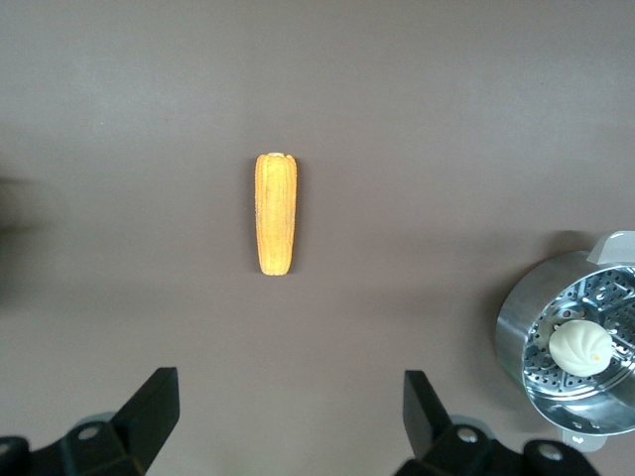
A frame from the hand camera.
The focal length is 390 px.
Q: tool tip to the corn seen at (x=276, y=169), in tool frame
Report lengths in centimeters.
A: 3.9 cm left, then 10.9 cm up, then 31.1 cm forward.
